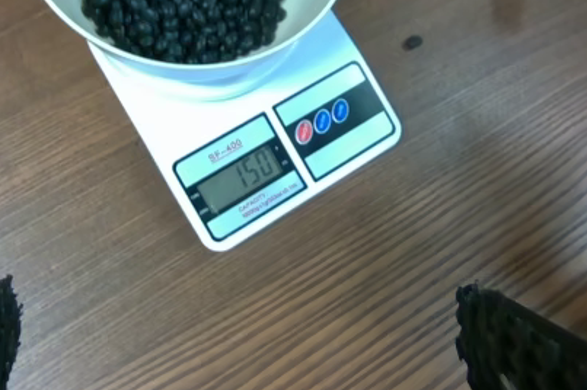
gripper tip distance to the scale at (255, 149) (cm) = 20.3
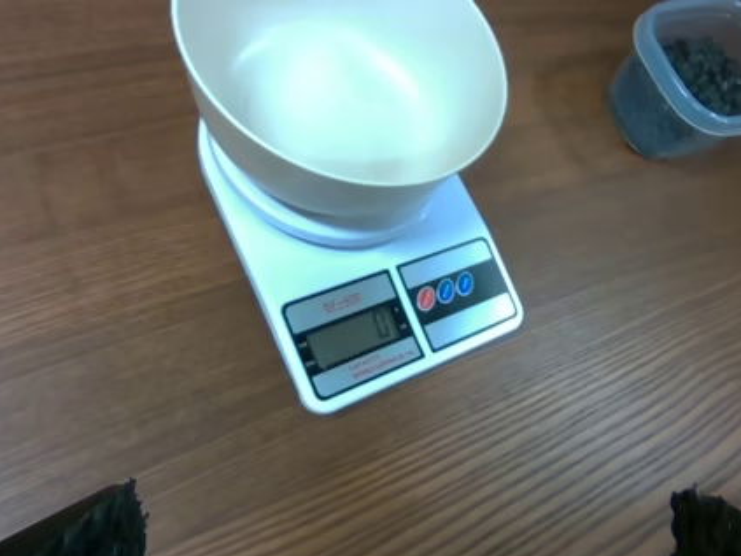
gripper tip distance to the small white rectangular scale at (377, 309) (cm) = 23.3
